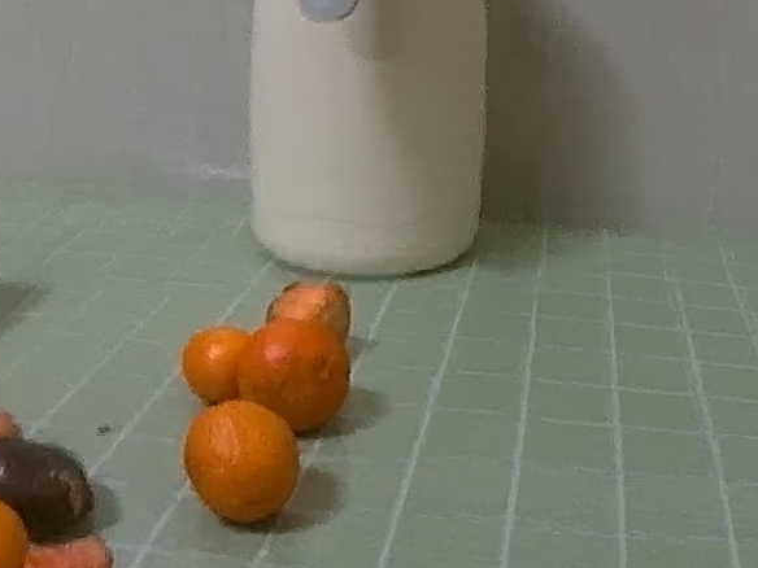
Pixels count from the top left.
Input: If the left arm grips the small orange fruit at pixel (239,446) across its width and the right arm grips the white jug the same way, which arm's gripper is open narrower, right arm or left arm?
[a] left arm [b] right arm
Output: a
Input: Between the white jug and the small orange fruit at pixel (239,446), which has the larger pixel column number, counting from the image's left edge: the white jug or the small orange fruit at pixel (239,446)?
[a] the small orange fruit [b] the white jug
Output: b
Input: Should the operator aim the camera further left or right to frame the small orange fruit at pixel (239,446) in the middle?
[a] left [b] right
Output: a
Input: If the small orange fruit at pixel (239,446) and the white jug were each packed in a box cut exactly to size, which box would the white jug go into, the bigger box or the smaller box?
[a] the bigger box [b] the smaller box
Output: a
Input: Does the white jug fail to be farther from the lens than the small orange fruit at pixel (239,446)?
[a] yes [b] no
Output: b
